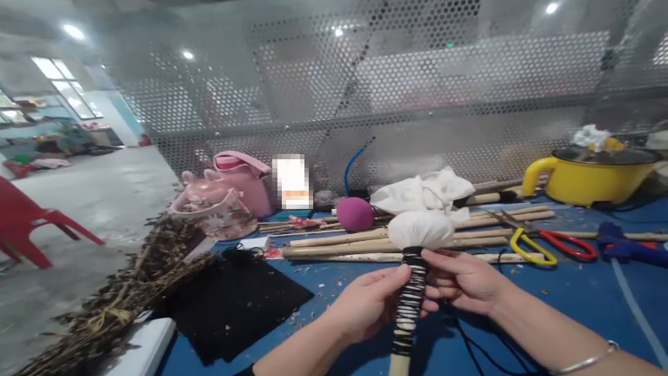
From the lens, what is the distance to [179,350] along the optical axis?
321 millimetres

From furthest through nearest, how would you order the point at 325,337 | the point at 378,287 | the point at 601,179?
the point at 601,179 → the point at 378,287 → the point at 325,337

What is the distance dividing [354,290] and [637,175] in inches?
24.75

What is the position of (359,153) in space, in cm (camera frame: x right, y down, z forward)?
(6.1, -10.3, 65.8)

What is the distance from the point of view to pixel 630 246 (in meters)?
0.355

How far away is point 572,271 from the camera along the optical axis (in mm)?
346

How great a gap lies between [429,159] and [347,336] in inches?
22.03

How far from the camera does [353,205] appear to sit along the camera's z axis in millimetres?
534

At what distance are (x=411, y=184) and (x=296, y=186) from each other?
11.12 inches

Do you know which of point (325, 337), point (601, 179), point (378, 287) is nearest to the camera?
point (325, 337)

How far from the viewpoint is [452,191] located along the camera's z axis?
55.1 cm

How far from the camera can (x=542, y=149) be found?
0.623 meters

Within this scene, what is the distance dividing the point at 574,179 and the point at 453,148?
261mm

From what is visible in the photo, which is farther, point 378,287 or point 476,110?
point 476,110

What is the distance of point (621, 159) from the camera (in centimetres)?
50.5

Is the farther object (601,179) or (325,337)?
(601,179)

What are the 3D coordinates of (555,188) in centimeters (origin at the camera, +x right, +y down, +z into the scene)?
(48.5, 0.0, 55.9)

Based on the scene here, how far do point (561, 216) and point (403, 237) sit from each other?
42.9cm

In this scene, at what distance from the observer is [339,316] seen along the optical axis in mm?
234

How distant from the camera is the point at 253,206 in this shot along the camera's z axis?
67.4 centimetres

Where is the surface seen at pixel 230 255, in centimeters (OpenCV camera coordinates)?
(-19.3, 16.9, 51.1)

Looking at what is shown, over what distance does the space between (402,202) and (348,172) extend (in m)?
0.192
